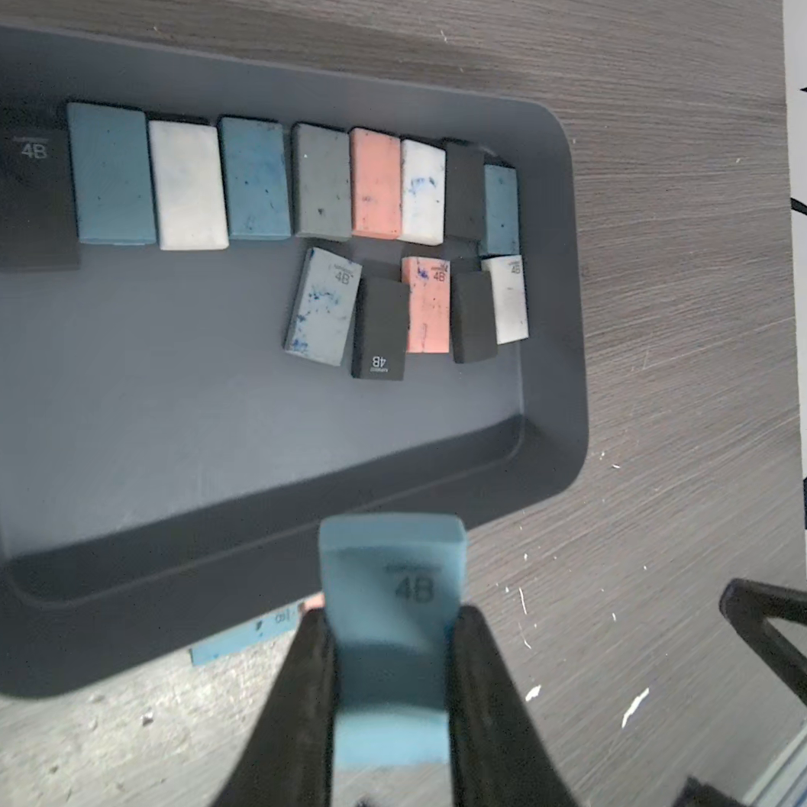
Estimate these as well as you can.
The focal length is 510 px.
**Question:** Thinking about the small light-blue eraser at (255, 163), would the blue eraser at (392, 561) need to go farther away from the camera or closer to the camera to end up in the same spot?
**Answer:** farther

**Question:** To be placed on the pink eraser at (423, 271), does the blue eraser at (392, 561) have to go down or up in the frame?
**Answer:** up

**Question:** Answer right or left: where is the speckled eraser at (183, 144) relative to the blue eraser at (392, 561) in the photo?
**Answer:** left

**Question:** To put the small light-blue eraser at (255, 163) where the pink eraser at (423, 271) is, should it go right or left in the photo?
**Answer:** right

